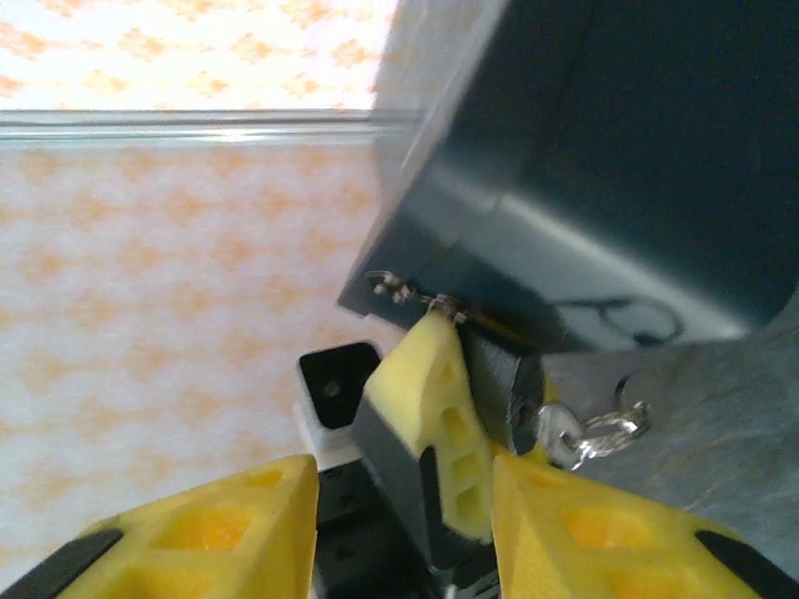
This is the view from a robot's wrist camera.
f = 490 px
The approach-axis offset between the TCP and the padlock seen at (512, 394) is 3.2 centimeters.
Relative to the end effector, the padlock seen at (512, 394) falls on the right.
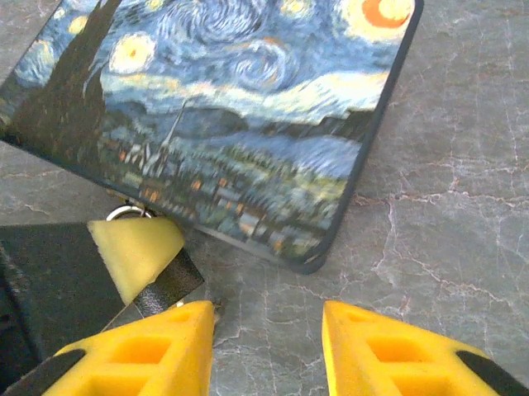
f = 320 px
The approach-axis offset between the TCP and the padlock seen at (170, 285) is 5.1 centimeters.
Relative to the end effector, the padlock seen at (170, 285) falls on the left.
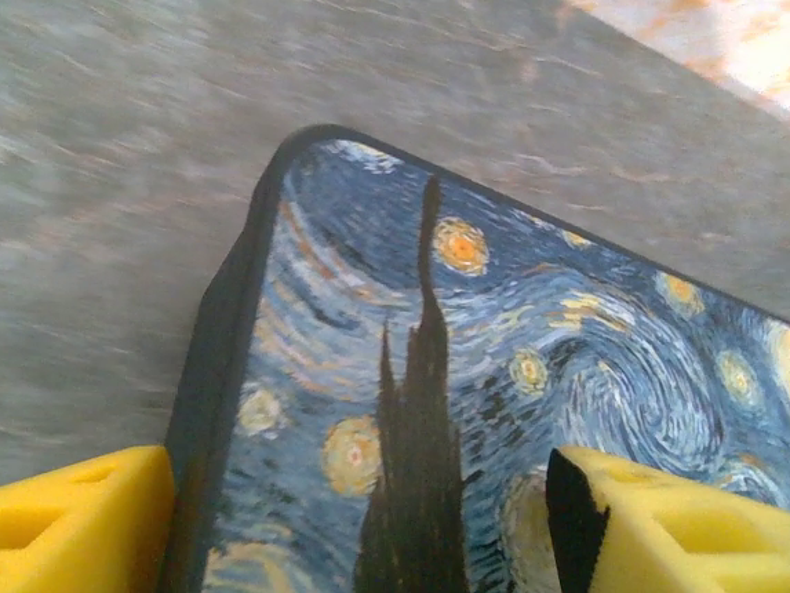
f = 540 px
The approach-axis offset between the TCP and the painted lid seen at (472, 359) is 1.4 centimeters.
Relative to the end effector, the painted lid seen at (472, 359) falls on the right.
